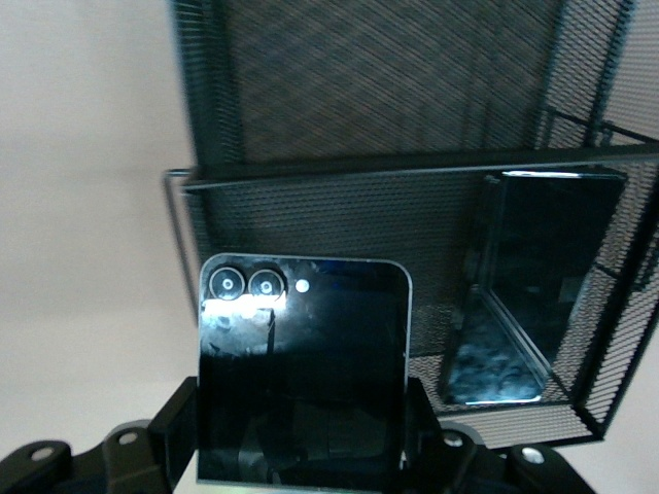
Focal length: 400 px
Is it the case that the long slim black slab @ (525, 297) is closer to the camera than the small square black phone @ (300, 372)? Nope.
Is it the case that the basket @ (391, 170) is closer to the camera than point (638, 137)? Yep.
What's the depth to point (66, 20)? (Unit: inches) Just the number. 9.9
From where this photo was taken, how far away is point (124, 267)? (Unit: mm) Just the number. 335
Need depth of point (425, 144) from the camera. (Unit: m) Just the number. 0.315
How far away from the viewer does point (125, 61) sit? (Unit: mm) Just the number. 266
